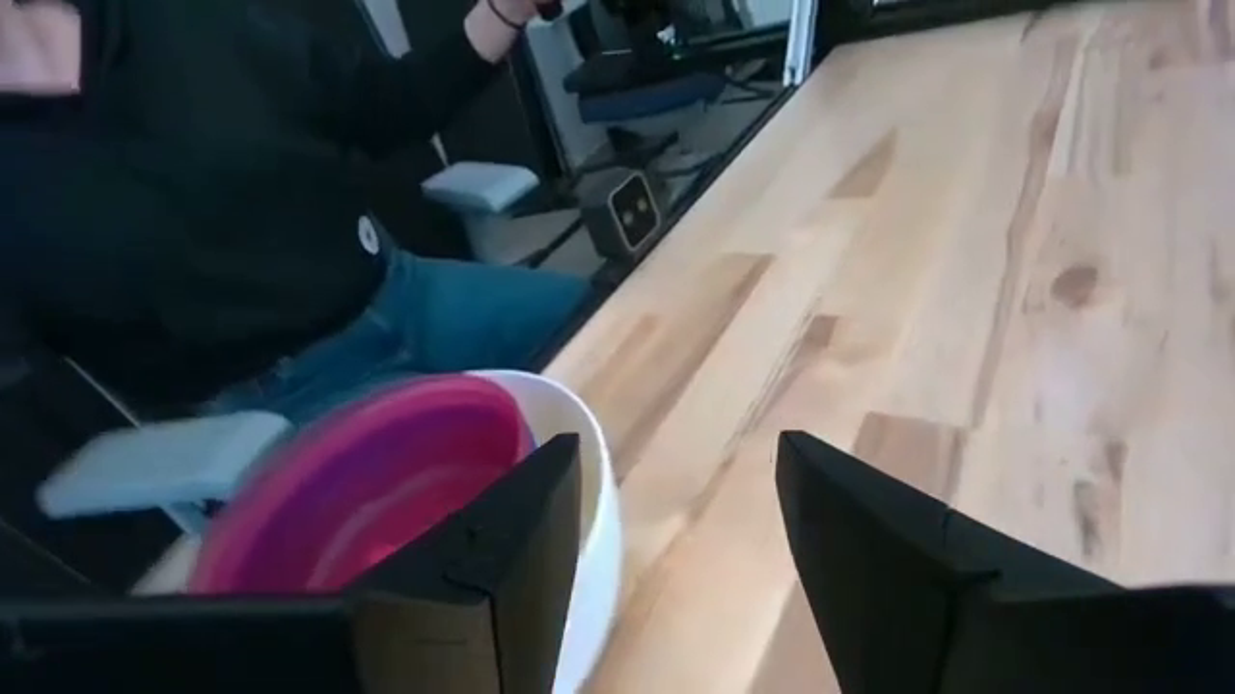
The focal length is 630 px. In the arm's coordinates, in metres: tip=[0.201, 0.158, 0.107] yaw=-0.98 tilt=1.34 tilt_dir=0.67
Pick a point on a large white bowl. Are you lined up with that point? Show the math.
Large white bowl: at (554, 411)
Where the gripper would land if lowered vertically: below the image
Error right in the image: about -0.066 m
Error up in the image: about 0.114 m
Image right, in the arm's axes = (cos(yaw), sin(yaw)) = (cos(-0.98), sin(-0.98)) = (0.557, -0.830)
Image up, in the arm's axes = (-sin(yaw), cos(yaw)) = (0.830, 0.557)
Move = error right * image right + error up * image up = -0.066 * (0.557, -0.830) + 0.114 * (0.830, 0.557) = (0.058, 0.118) m
Goal = tip + move = (0.201, 0.158) + (0.058, 0.118) = (0.259, 0.276) m
Length of the move = sqrt(0.058^2 + 0.118^2) = 0.131 m
Lined up (within 0.02 m)? 0.131 >= 0.02, so no
